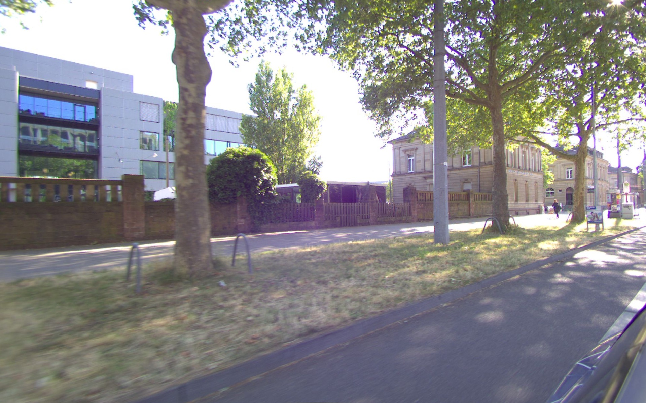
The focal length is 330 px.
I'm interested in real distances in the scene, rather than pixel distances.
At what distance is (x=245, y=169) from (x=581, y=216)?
23.6 metres

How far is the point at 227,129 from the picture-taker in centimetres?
5236

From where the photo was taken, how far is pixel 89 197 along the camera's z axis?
40.3 feet

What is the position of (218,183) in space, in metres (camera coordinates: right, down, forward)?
(-4.62, -0.63, 15.36)

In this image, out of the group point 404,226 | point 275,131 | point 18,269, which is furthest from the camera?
point 275,131

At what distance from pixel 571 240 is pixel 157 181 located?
45.9 metres

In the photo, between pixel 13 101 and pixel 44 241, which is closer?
pixel 44 241

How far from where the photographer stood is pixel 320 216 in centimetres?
1910

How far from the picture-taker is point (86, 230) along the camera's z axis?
39.6 feet

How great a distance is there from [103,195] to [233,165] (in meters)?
5.26

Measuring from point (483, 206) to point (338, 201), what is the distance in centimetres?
1838

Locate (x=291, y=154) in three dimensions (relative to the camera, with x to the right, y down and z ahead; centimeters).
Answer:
(-247, -377, 3005)

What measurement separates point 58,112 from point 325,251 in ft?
154

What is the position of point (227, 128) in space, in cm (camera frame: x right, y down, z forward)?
(-1423, -1053, 5238)

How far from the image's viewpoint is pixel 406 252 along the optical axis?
8.81 m

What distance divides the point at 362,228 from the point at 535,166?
3611cm

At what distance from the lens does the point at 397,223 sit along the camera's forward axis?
2205 cm

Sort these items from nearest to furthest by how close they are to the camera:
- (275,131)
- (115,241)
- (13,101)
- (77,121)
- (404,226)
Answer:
(115,241) < (404,226) < (275,131) < (13,101) < (77,121)

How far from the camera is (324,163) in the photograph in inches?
1274

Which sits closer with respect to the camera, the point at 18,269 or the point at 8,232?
the point at 18,269

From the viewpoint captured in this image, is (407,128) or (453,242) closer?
(453,242)

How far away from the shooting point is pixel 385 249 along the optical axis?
978cm

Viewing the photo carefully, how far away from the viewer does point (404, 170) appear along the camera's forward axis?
4304cm
